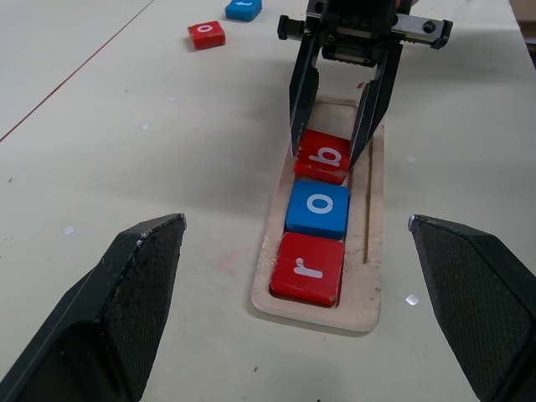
<question>Let me know whether the blue letter block @ <316, 213> exceeds 2 centimeters in width. Return a boolean.</question>
<answer>true</answer>
